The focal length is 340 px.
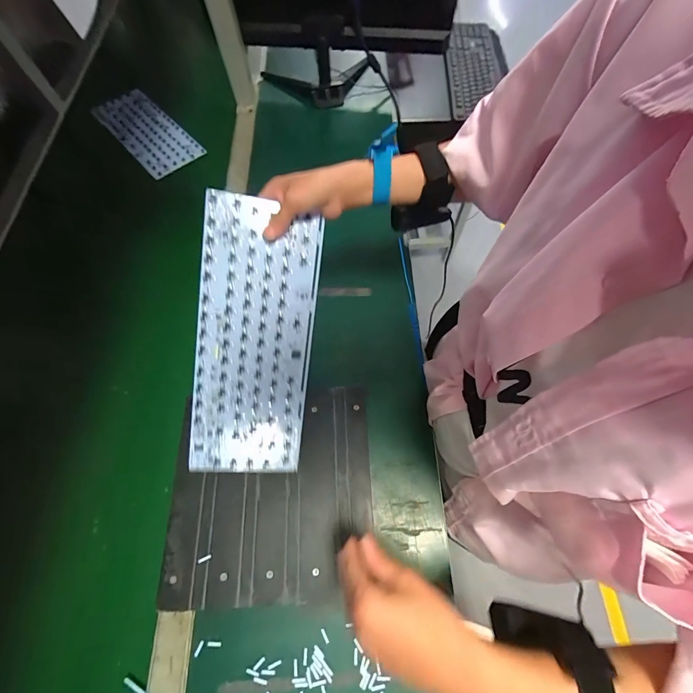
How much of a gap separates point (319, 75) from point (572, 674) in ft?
3.556

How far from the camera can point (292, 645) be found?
0.375 meters

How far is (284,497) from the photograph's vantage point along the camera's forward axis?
16.36 inches

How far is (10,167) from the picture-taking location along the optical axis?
0.732m

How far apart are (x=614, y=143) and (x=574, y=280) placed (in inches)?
2.80

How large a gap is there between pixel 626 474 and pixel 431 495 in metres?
0.304

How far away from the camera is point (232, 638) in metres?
0.378

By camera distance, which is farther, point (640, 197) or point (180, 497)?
point (180, 497)

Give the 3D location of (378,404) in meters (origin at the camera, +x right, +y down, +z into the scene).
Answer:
(0.045, 0.083, 0.478)

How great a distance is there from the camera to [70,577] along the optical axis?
41.1 centimetres

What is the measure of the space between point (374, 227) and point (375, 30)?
1.571ft

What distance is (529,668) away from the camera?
0.698ft

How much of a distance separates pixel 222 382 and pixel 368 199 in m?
0.263

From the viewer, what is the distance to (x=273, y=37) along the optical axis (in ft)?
2.290

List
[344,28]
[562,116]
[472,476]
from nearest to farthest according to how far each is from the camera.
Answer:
[562,116] → [472,476] → [344,28]

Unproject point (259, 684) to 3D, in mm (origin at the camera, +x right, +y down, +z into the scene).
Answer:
(-93, 363, 361)

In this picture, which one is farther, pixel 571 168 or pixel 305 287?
pixel 305 287

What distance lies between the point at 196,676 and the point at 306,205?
52.1 centimetres

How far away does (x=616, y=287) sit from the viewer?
17.6cm

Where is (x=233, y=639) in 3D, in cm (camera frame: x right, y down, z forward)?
(-12.7, 33.0, 37.7)

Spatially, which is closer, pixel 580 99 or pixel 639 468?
pixel 639 468

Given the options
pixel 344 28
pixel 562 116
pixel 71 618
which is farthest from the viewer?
pixel 344 28

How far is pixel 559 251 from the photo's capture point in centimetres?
18.3
